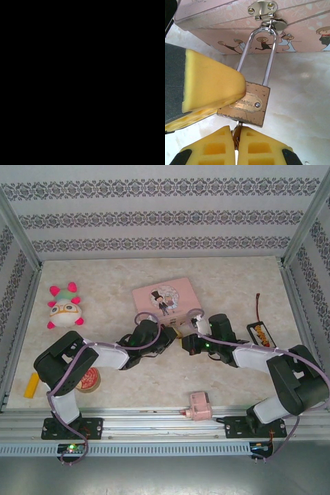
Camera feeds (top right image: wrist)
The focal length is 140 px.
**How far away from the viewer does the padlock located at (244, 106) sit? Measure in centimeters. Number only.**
8.3

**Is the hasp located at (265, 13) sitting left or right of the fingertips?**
right

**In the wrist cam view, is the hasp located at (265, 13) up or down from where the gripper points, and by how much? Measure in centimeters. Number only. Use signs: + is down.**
-7.6

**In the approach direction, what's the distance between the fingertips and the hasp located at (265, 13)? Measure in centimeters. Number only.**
4.3

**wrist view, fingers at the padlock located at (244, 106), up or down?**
up

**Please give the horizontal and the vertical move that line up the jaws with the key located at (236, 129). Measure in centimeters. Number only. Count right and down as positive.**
[0.1, -0.9]

